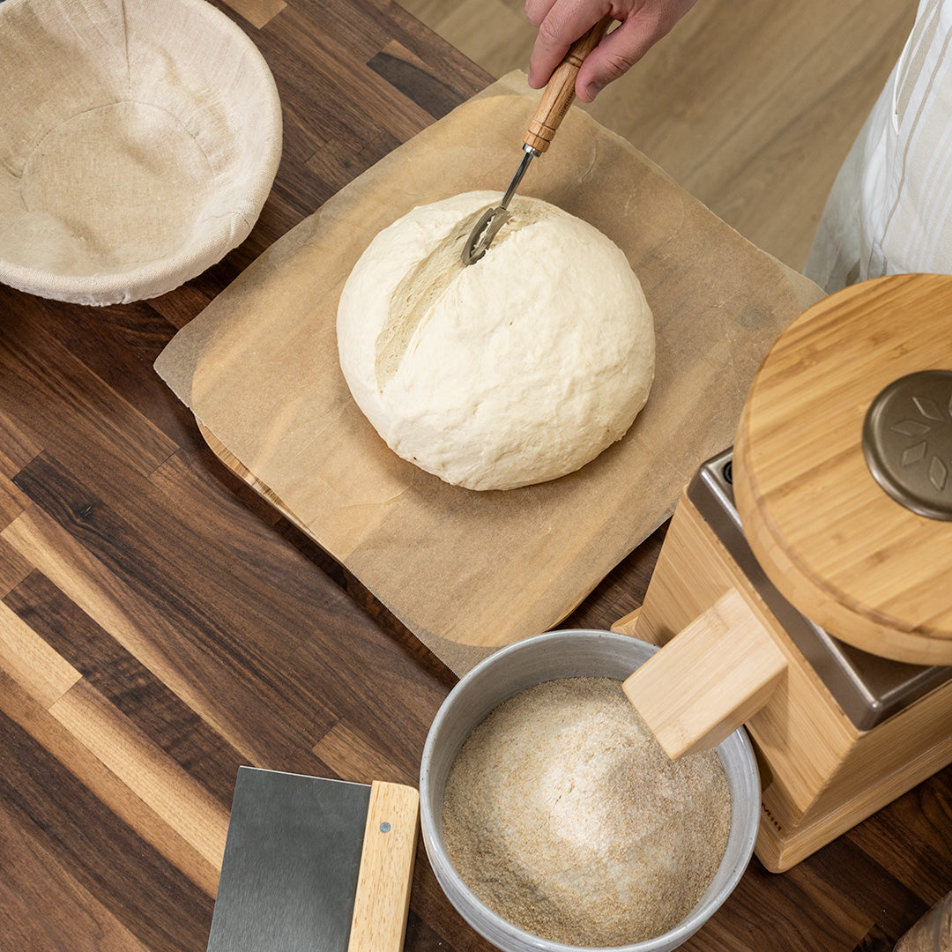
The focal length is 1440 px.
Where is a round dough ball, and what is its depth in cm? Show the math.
Pixel: (497, 343)
Opposite edges: (337, 311), (651, 371)
Size in the image = sqrt((651 - 337)**2 + (371 - 311)**2) = 320 px
True size ~ 20.8 cm
Depth = focal length * true size / size in the image = 1440 * 20.8 / 320 = 93.6 cm
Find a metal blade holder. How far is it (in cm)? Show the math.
Pixel: (536, 136)
Opposite edges: (467, 264), (605, 16)
Size in the image = sqrt((605 - 467)**2 + (264 - 16)**2) = 284 px
True size ~ 18.1 cm
Depth = focal length * true size / size in the image = 1440 * 18.1 / 284 = 91.8 cm
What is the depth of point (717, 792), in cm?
78.9
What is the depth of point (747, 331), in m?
1.01
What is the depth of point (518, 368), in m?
0.93
